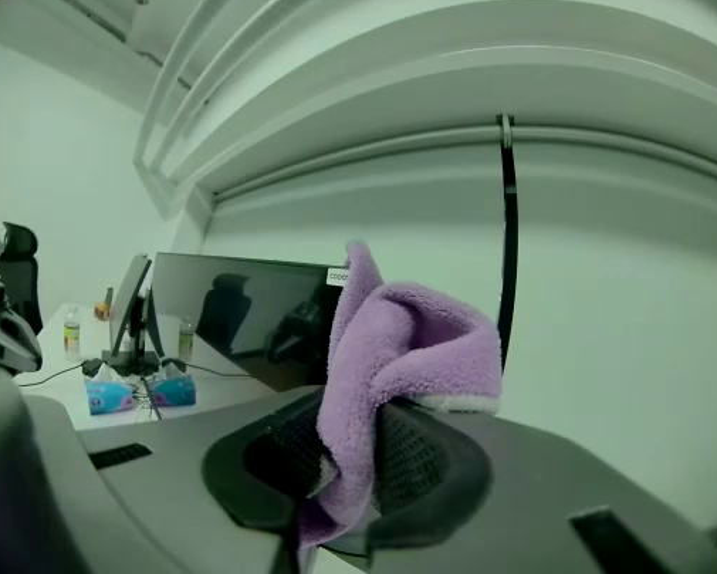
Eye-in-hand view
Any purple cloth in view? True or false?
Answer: True
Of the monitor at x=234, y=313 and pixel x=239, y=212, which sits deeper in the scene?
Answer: Pixel x=239, y=212
